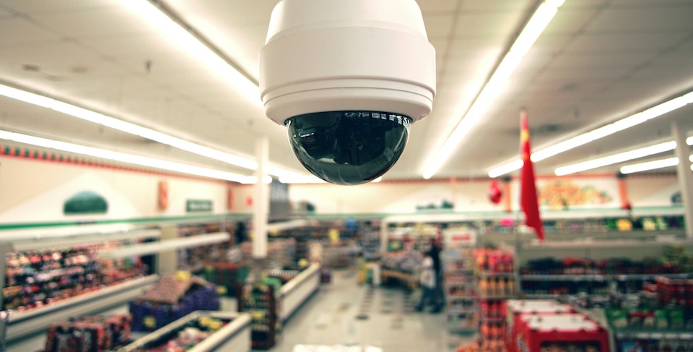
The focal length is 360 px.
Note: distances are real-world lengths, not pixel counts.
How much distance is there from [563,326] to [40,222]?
9.57 m

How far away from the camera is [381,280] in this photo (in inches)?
444

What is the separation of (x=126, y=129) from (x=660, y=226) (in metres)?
18.7

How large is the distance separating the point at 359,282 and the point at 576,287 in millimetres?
7145

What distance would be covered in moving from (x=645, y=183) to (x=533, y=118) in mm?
12910

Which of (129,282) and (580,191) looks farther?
(580,191)

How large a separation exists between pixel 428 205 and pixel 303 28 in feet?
53.8

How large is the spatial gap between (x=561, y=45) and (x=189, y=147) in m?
6.63

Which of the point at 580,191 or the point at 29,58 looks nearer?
the point at 29,58

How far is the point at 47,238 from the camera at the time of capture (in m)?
5.22

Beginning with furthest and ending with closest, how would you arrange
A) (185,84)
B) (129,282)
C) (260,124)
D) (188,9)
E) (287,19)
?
(129,282), (260,124), (185,84), (188,9), (287,19)

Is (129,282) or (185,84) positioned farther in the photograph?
(129,282)

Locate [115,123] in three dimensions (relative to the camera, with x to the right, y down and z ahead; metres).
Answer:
(-3.48, -0.79, 5.40)

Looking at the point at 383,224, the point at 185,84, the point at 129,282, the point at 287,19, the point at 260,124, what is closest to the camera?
the point at 287,19

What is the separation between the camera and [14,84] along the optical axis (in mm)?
4668

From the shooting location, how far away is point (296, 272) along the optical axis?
376 inches

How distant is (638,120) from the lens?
6477mm

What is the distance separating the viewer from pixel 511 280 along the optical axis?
6012 millimetres

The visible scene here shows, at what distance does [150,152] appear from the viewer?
1005cm

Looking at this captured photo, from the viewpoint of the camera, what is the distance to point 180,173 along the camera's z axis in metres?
13.0

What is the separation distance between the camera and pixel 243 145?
30.2 ft

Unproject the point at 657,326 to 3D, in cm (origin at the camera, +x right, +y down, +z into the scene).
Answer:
(306, 147, 353)

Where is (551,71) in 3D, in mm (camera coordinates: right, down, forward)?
(2661, -1347, 4652)
